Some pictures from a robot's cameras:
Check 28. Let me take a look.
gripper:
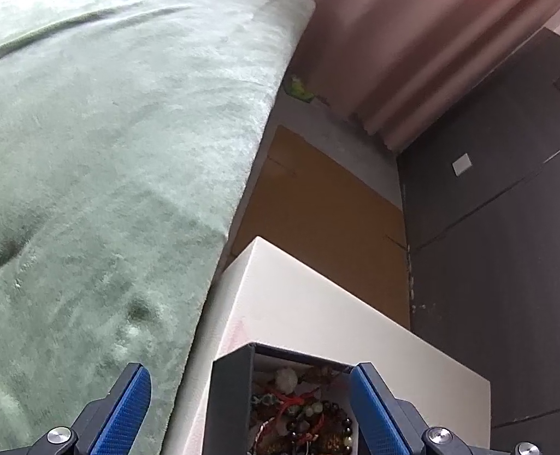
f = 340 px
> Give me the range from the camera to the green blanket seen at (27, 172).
~0.21 m
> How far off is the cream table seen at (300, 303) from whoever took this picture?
~0.30 m
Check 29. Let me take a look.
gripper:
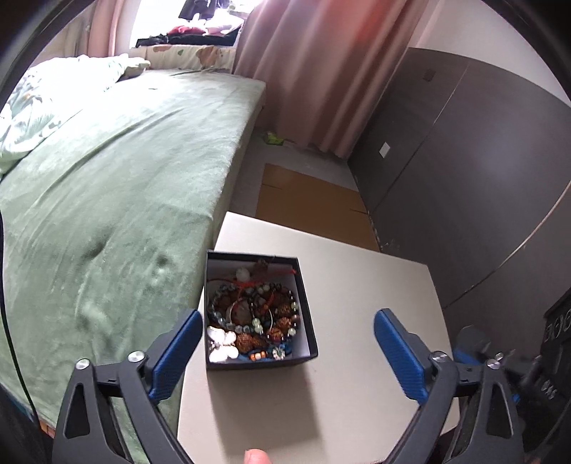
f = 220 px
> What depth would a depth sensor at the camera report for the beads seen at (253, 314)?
~0.23 m
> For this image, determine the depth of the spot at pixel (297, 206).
~1.14 m
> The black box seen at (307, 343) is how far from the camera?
~0.21 m
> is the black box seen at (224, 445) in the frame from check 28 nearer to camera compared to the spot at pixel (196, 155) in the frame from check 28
Yes
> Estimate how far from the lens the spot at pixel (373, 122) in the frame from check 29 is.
~1.37 m
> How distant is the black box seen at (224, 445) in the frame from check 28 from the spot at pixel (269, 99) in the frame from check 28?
~0.46 m
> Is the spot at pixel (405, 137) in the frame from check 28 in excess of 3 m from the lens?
No
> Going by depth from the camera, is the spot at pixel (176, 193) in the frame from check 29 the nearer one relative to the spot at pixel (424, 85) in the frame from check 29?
Yes
